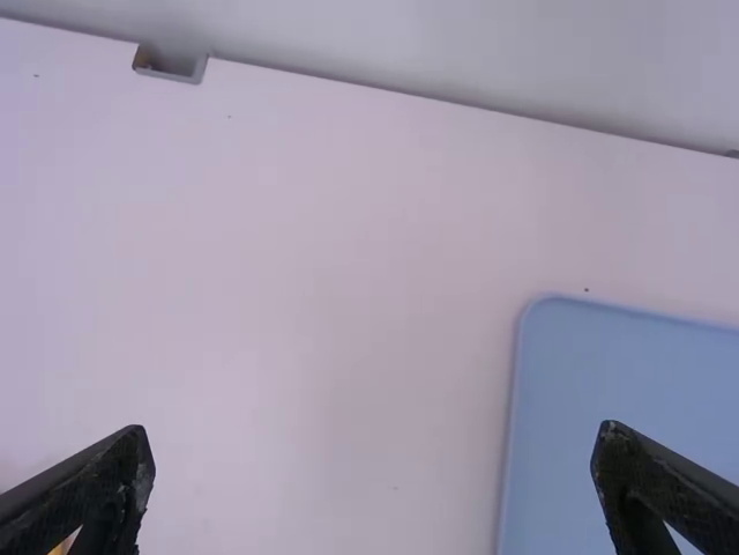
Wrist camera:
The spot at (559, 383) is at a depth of 37 cm.
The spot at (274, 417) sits 35 cm from the camera.
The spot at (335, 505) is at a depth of 34 cm.
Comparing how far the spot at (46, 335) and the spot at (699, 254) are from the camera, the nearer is the spot at (46, 335).
